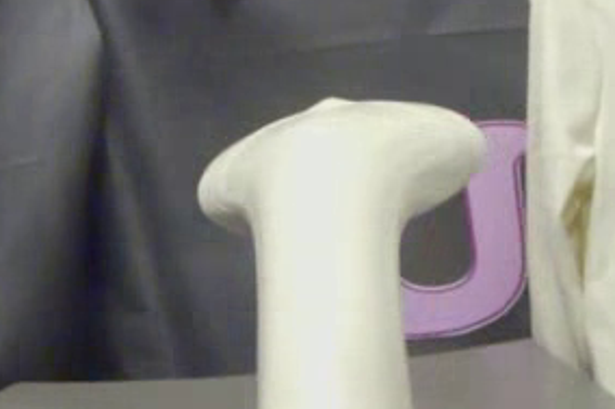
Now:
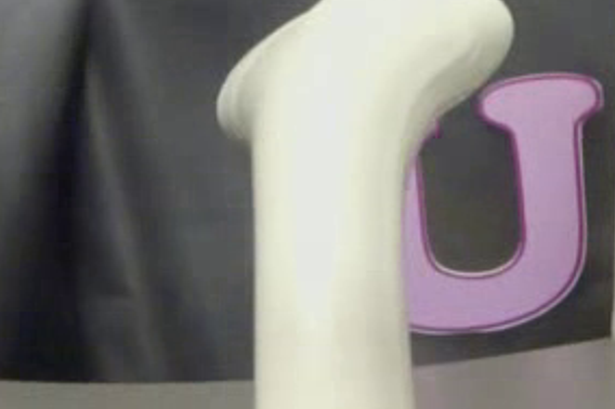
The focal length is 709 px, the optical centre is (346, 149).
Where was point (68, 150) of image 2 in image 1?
[94, 195]
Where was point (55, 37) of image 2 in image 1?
[79, 102]
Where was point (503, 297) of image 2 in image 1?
[461, 306]
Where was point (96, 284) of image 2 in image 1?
[121, 304]
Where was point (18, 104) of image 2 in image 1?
[52, 160]
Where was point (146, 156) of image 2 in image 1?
[157, 198]
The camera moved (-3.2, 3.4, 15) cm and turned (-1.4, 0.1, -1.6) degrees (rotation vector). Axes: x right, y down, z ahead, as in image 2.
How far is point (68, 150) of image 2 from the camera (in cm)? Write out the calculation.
Same point in image 1: (94, 195)
Lens distortion: too large to triangulate
Depth by eye ≈ 67.0 cm
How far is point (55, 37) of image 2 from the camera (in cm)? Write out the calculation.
Same point in image 1: (79, 102)
Lens distortion: too large to triangulate
Depth by eye ≈ 65.8 cm
